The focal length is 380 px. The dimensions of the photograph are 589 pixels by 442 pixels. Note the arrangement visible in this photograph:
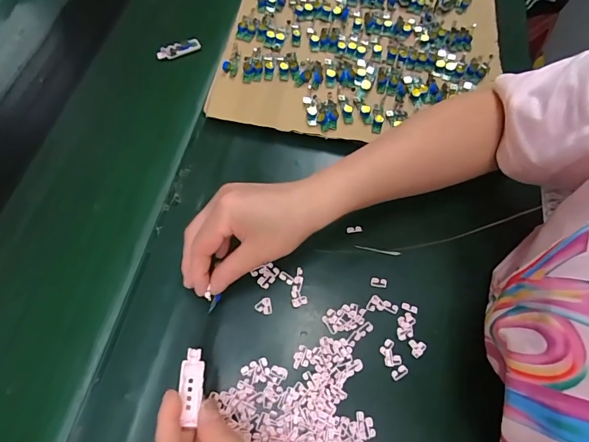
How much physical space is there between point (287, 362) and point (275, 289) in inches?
2.66

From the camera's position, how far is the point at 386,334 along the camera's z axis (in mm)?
348

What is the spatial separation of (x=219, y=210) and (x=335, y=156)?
204 mm

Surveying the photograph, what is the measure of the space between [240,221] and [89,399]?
7.75 inches

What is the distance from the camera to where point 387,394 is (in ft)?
1.072

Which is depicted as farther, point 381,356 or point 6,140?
point 6,140

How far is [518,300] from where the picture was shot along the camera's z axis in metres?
0.254

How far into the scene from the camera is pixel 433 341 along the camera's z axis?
1.135ft

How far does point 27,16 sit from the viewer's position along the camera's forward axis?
34.44 inches

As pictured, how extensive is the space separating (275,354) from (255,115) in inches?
10.12

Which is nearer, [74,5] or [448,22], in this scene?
[448,22]

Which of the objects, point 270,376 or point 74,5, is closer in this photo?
point 270,376

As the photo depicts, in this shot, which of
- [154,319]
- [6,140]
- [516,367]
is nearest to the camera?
[516,367]

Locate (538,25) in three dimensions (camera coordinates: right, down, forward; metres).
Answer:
(0.671, -0.535, 1.024)

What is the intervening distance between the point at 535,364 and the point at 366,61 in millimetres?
384

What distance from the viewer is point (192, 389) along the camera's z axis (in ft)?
0.895

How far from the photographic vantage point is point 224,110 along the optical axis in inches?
16.94

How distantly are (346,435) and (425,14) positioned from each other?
524 millimetres

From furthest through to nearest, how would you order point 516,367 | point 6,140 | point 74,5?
point 6,140
point 74,5
point 516,367

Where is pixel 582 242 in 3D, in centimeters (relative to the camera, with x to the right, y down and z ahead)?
(17.3, 1.3, 22.2)

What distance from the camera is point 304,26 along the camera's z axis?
0.496 metres

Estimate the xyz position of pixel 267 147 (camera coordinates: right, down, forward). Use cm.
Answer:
(-3.2, -8.6, 44.1)

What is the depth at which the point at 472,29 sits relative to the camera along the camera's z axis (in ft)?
1.668
